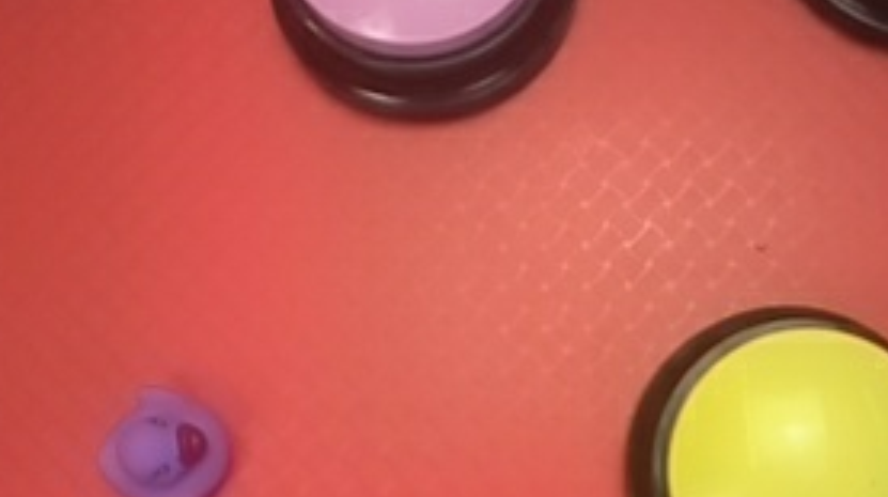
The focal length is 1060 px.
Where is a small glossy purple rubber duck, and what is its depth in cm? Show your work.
Location: (165, 456)
Edge pixels: (122, 423), (215, 486)
Apparent span = √((215 - 122)² + (486 - 423)²) = 112 px
Actual span ≈ 3.2 cm
Distance from the camera = focal length × actual span / apparent span = 1060 × 3.2 / 112 = 30.3 cm
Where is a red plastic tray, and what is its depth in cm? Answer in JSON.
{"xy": [117, 193], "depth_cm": 32.4}
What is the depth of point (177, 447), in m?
0.303
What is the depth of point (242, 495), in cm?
31.5
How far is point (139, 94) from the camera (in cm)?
32.6
